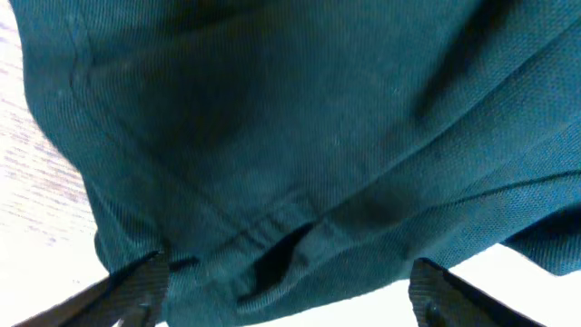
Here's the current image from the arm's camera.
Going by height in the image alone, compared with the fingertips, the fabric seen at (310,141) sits higher.
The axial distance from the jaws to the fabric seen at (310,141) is 1.6 cm.
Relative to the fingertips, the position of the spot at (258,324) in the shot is lower.
